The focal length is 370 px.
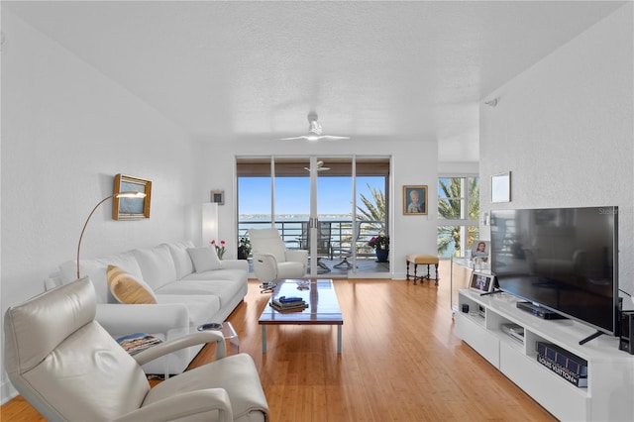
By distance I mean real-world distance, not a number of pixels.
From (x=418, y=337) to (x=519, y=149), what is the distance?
82.6 inches

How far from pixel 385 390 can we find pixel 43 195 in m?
2.91

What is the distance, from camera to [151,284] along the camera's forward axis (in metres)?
3.80

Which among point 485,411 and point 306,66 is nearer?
point 485,411

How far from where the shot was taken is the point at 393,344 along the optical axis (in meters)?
3.48

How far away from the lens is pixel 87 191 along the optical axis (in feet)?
11.0

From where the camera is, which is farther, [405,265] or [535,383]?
[405,265]

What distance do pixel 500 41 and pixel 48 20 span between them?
331 centimetres

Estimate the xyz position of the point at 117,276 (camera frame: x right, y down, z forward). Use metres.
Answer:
(-1.58, 0.52, 2.91)

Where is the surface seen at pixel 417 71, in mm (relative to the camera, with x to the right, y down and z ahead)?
(953, -1319, 3473)

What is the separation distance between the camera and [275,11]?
243 cm

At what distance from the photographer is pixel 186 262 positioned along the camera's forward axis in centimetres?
480

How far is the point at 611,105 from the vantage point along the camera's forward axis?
248 cm

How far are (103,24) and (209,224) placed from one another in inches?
159

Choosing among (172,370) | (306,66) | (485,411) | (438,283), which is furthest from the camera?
(438,283)

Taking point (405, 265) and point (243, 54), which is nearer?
point (243, 54)

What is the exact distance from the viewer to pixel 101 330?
1818 millimetres

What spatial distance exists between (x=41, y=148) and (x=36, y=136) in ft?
0.30

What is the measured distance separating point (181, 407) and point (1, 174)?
2.12 metres

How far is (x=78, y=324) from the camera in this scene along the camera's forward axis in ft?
5.46

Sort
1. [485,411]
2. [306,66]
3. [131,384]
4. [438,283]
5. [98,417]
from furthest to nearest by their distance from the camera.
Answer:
1. [438,283]
2. [306,66]
3. [485,411]
4. [131,384]
5. [98,417]

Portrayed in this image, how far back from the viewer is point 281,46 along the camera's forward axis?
2926 millimetres

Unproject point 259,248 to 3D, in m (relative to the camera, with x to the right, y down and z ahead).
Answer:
(-0.96, 0.62, 6.10)
